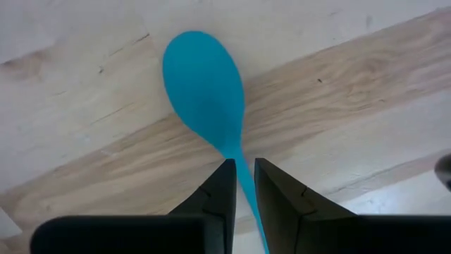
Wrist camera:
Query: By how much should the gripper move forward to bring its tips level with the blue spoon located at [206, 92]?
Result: 2.4 centimeters.
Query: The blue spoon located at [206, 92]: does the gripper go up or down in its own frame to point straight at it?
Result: Up.
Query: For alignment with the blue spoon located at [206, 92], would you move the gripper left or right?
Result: Left.
